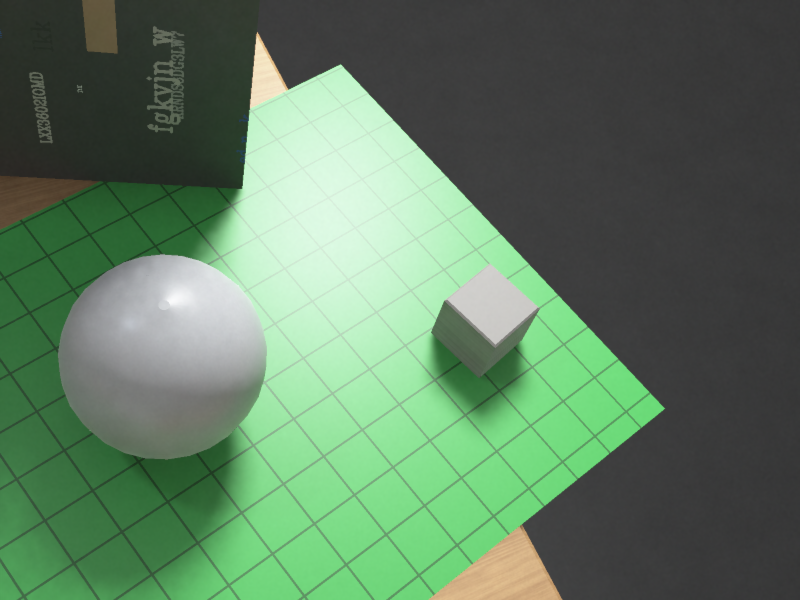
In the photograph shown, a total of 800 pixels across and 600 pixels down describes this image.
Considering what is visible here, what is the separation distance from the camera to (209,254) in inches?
16.41

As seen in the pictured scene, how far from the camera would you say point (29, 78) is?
372mm

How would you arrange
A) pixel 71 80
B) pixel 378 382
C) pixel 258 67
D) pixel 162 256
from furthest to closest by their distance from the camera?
pixel 258 67
pixel 378 382
pixel 71 80
pixel 162 256

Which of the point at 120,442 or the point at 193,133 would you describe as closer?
the point at 120,442

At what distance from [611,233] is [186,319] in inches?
51.65

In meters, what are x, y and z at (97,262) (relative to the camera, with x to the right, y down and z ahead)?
(-0.114, -0.014, 0.406)

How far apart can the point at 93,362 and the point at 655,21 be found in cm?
167.2

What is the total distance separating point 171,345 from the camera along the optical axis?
0.32m

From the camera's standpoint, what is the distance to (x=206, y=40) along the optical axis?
0.36m

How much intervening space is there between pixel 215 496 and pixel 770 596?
1134 millimetres

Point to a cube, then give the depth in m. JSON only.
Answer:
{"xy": [484, 320], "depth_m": 0.393}

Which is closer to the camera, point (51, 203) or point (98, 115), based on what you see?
point (98, 115)

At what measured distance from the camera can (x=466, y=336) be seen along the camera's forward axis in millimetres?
398

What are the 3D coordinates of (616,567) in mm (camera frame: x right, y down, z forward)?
(264, 326, 1314)

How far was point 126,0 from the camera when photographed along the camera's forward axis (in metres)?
0.34

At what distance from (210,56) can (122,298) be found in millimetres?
94

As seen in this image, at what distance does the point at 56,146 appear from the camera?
1.326 feet

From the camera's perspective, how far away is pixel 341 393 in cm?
39.6
